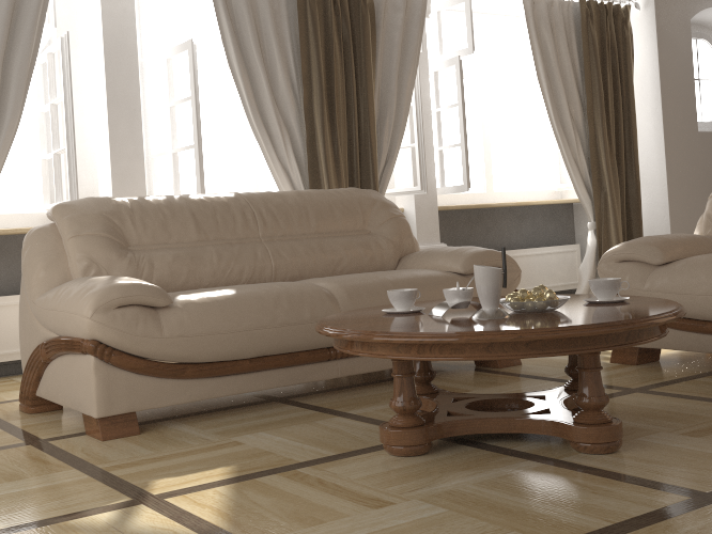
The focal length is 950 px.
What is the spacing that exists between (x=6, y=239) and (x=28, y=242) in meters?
1.25

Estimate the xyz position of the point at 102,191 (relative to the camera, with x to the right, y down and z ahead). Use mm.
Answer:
(-1423, -422, 5239)

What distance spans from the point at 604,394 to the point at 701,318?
139 centimetres

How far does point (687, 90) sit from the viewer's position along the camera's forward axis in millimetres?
7199

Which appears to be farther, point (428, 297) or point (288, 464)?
point (428, 297)

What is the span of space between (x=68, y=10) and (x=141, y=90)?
649 millimetres

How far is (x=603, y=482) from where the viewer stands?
8.18ft

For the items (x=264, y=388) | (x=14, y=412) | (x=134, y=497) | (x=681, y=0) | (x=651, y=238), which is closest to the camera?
(x=134, y=497)

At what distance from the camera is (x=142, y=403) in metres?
3.41

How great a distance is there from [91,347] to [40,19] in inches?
80.4

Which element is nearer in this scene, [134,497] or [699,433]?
[134,497]

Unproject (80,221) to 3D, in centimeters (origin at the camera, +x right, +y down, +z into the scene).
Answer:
(-115, -19, 392)

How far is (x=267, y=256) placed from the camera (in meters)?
4.28

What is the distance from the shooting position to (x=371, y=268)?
15.2ft

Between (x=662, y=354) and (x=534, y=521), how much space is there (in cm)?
260

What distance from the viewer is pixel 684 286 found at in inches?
158

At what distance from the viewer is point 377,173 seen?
18.3 ft

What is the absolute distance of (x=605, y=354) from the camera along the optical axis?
4685 millimetres

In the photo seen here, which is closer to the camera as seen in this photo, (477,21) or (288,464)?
(288,464)

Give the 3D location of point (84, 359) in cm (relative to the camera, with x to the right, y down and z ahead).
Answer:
(-97, 33, 337)

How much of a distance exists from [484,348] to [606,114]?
4614 mm

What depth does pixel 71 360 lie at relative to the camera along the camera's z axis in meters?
3.49

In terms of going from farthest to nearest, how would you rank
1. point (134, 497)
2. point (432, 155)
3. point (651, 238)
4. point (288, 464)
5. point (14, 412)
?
point (432, 155)
point (651, 238)
point (14, 412)
point (288, 464)
point (134, 497)
